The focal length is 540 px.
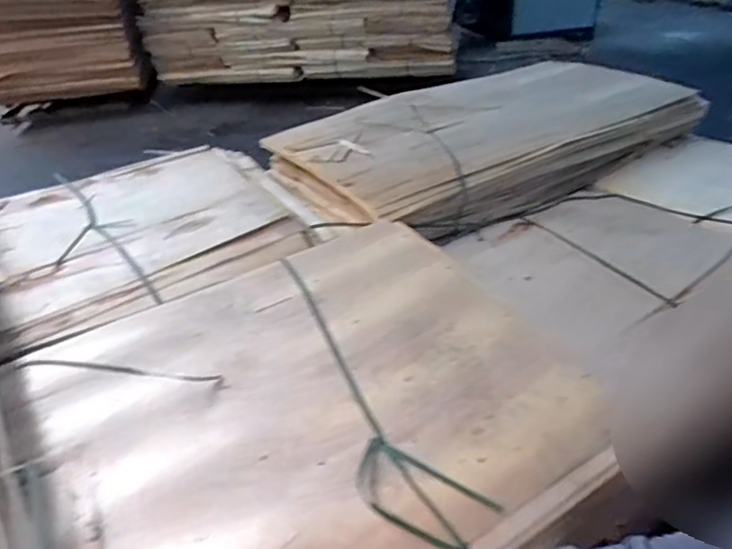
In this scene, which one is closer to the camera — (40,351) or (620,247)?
(40,351)

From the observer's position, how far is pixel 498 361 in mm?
788

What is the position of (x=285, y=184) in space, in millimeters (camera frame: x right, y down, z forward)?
(-241, -270, 1620)

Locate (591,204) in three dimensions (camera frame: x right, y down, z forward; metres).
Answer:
(0.583, -0.181, 1.393)

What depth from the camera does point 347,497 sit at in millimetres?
610

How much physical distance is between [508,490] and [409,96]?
1.583 metres

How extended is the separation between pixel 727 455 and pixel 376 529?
64.0 cm

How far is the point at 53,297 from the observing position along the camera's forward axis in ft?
3.257

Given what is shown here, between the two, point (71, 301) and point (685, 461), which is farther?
point (71, 301)

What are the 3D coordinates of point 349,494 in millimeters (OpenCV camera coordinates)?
(-18, 250, 612)

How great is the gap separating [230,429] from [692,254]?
1035mm

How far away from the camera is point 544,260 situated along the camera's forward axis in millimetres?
1167

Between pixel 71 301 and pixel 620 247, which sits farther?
pixel 620 247

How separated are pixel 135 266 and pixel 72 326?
0.547ft

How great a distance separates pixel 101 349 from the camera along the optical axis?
87.8 centimetres

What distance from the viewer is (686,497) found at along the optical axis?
86.8 centimetres

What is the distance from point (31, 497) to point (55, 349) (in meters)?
0.325

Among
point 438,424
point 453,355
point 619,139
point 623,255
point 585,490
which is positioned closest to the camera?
point 585,490

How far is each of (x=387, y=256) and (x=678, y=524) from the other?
0.653m

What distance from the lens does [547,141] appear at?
155.2 centimetres

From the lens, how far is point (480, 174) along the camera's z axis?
1.397m

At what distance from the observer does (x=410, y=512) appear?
59.9 centimetres

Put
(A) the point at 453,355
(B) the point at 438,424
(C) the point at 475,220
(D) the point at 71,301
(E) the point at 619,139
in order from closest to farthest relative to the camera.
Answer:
(B) the point at 438,424 < (A) the point at 453,355 < (D) the point at 71,301 < (C) the point at 475,220 < (E) the point at 619,139
